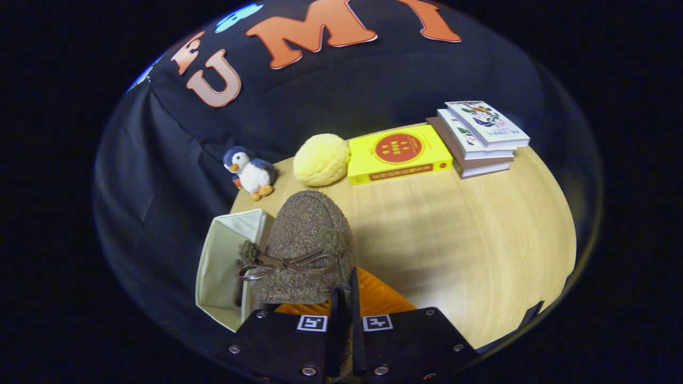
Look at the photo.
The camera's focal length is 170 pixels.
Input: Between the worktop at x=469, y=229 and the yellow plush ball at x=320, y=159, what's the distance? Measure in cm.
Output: 38.7 centimeters.
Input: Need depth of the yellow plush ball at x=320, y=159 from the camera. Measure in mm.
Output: 425 millimeters.
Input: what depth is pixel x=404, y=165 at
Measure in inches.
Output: 15.7 inches.
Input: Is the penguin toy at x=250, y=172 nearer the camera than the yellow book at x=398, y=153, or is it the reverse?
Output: The yellow book.
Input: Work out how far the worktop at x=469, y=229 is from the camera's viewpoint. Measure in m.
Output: 0.283 meters.
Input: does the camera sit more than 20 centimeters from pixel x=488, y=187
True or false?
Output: True.
